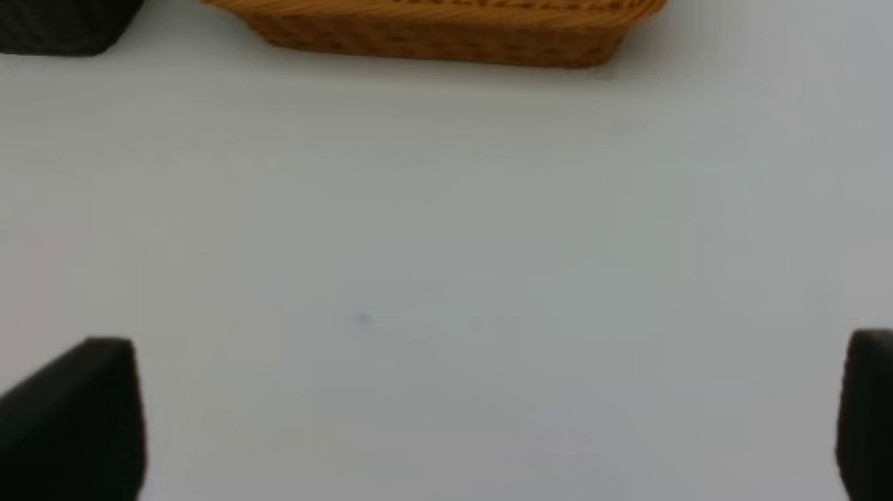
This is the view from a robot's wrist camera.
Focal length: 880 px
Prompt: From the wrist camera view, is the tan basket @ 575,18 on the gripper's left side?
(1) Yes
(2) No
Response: 2

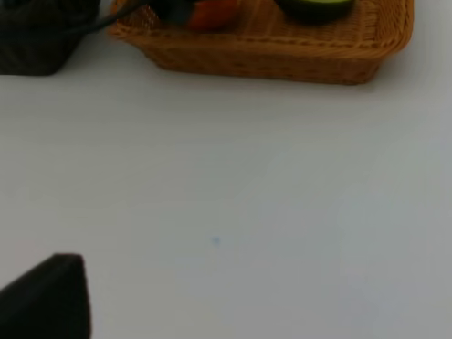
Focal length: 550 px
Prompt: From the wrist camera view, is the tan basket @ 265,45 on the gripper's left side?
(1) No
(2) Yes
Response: 2

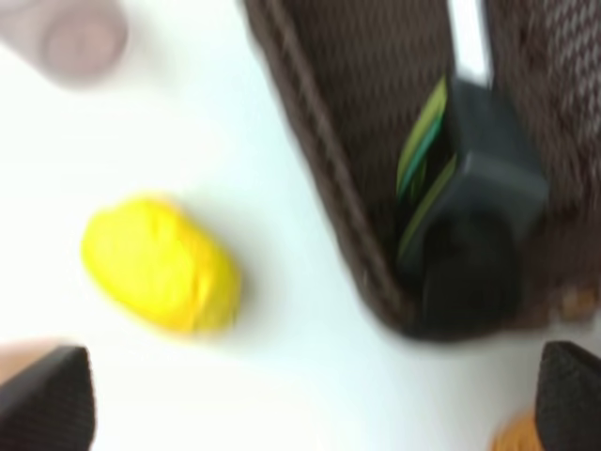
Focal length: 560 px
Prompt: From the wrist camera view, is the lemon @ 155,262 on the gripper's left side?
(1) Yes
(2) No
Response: 1

